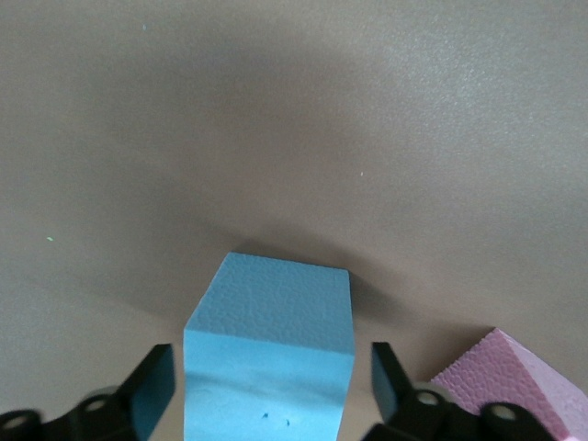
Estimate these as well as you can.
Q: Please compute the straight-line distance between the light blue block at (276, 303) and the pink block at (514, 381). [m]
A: 0.106m
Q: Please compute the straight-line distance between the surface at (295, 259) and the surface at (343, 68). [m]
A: 0.086m
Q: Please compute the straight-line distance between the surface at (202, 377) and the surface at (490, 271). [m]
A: 0.133m
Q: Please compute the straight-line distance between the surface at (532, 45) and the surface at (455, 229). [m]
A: 0.076m
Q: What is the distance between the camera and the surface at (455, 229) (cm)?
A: 15.8cm
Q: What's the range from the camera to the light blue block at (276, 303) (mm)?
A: 136mm
